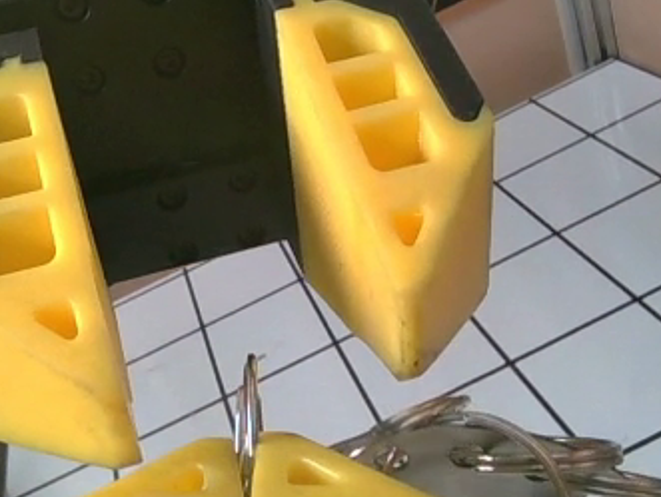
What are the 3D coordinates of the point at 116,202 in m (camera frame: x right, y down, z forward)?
(-0.045, -0.010, 0.163)

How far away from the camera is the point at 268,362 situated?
0.659 metres

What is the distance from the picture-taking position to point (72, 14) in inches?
5.56

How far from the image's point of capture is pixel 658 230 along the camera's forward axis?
0.635 metres

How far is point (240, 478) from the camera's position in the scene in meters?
0.080

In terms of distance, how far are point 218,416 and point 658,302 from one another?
13.05 inches

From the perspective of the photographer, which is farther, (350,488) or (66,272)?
(66,272)

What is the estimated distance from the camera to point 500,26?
86.2 cm

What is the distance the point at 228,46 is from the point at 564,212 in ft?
1.886

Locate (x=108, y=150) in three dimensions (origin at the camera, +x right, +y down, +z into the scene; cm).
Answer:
(-4.6, -2.0, 15.9)

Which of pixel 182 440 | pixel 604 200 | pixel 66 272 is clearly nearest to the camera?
pixel 66 272

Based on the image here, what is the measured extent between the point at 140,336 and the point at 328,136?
2.160 feet

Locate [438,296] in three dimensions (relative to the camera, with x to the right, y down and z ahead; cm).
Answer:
(1.4, 0.6, 11.0)

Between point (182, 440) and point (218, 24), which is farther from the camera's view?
point (182, 440)

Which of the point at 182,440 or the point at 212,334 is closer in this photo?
the point at 182,440

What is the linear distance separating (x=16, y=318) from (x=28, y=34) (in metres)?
0.063

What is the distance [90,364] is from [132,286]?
28.90 inches

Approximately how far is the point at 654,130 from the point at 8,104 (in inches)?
27.72

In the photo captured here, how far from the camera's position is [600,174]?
711 millimetres

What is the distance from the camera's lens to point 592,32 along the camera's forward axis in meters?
0.875

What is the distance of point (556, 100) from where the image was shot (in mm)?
826

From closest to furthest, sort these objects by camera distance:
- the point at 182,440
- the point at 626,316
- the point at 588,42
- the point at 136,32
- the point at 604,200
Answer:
1. the point at 136,32
2. the point at 626,316
3. the point at 182,440
4. the point at 604,200
5. the point at 588,42

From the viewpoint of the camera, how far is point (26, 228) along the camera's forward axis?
0.354 feet
